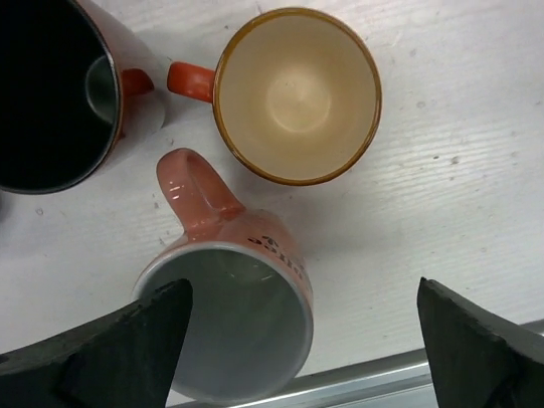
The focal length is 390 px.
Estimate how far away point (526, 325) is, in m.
0.25
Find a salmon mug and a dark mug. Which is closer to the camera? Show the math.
Salmon mug: at (236, 313), depth: about 19.0 cm
Dark mug: at (49, 90), depth: about 16.3 cm
Compare the depths: 16.3 < 19.0
Answer: dark mug
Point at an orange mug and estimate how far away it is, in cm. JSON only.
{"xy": [297, 95], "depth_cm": 19.4}
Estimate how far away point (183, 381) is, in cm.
14.9
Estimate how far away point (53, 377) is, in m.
0.07
